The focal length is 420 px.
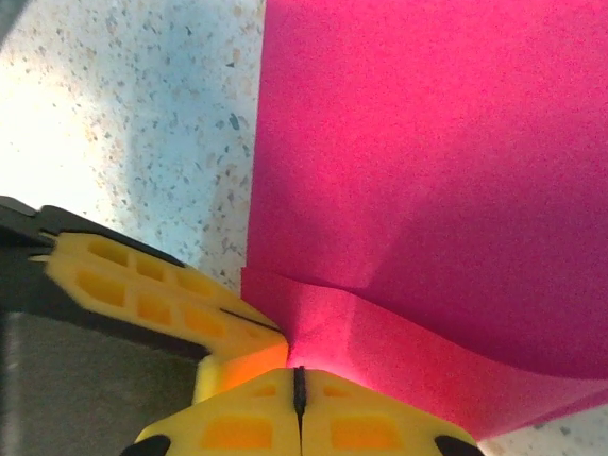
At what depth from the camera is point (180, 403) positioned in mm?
79

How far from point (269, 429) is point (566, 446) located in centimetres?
5.8

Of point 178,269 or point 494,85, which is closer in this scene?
point 494,85

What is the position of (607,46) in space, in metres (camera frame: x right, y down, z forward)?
(0.051, -0.030, 0.071)

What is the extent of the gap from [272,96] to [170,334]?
0.218 ft

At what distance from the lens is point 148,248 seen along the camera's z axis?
0.376 ft

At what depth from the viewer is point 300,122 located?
0.107 metres

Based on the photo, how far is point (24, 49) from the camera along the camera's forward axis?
19.0cm

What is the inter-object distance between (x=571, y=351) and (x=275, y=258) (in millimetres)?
71

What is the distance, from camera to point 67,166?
0.585 feet

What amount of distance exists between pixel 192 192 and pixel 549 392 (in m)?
0.108

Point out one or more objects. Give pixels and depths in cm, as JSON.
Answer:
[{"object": "paper", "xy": [442, 158], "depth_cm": 8.8}]

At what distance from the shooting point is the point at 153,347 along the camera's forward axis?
0.073 meters

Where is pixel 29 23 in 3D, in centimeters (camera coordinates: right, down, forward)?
(-12.4, -9.2, 18.6)

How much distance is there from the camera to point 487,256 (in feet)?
0.278

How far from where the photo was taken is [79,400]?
0.070 meters

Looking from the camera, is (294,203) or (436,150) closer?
(436,150)

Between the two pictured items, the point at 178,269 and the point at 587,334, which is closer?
the point at 587,334
